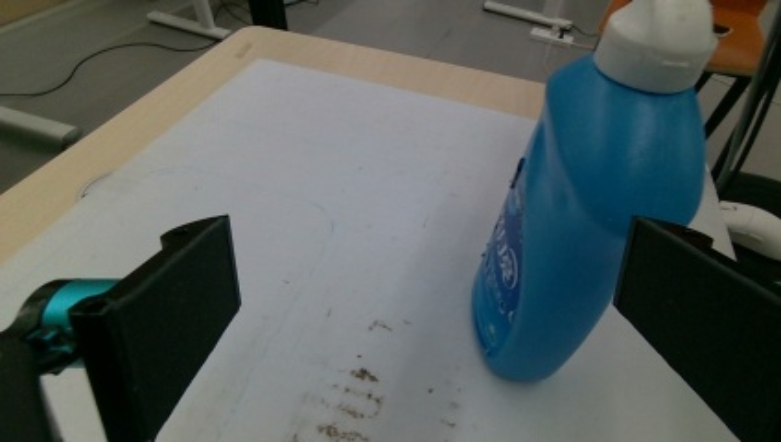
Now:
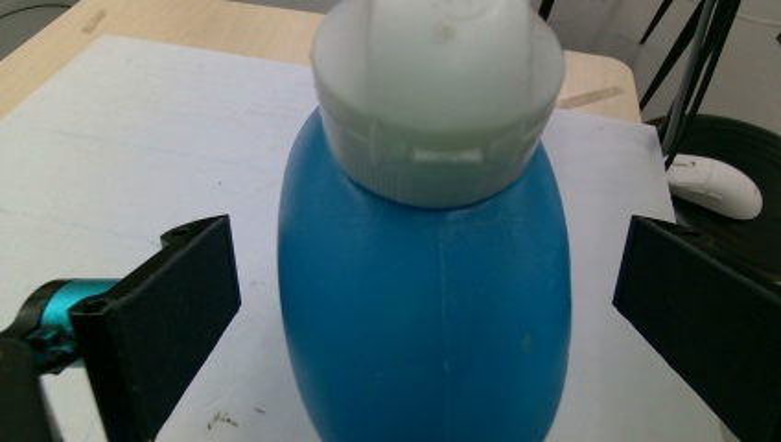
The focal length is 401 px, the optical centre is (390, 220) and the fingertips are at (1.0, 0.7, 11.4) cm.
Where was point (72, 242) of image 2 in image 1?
[254, 197]
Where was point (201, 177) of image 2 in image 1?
[345, 162]
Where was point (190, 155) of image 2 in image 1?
[335, 146]
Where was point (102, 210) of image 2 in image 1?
[274, 178]
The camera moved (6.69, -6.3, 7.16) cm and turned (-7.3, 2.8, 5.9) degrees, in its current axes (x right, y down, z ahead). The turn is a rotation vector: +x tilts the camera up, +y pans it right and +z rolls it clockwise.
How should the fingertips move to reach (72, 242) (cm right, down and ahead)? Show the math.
Same point in image 1: (254, 197)
Lens distortion: small
With the camera's turn undone = (254, 197) rotated by (7.3, -2.8, -5.9) degrees = (225, 160)
Parallax in x = 225 - 72 = 153 px
Pixels from centre = 225 - 390 = -165 px
Depth = (focal length · move right - pixels from centre · move ahead) / parallax = (401 · 6.69 - (-165) · 7.16) / 153 = (2682.69 - (-1181.4)) / 153 = 3864.09 / 153 = 25.3 cm
Right of the camera ≈ -20.3 cm
Down from the camera ≈ 1.4 cm
From the fingertips = (right, down, depth) - fingertips = (-20.3, 1.4, 25.3) - (1.0, 0.7, 11.4) = (-21.3, 0.7, 13.9) cm
Would closing now pinch that exact spot? no
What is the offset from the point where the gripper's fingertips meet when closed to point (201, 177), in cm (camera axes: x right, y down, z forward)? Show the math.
Same point in image 1: (345, 162)
Lens distortion: small
With the camera's turn undone = (345, 162) rotated by (7.3, -2.8, -5.9) degrees = (315, 114)
Parallax in x = 315 - 201 = 114 px
Pixels from centre = 315 - 390 = -75 px
Depth = (focal length · move right - pixels from centre · move ahead) / parallax = (401 · 6.69 - (-75) · 7.16) / 114 = (2682.69 - (-537)) / 114 = 3219.69 / 114 = 28.2 cm
Right of the camera = (x - centre x) · depth / focal length = (201 - 390) · 28.2 / 401 = -13.3 cm
Down from the camera = (y - centre y) · depth / focal length = (177 - 220) · 28.2 / 401 = -3.0 cm
From the fingertips = (right, down, depth) - fingertips = (-13.3, -3.0, 28.2) - (1.0, 0.7, 11.4) = (-14.3, -3.7, 16.8) cm
Would closing now pinch that exact spot? no
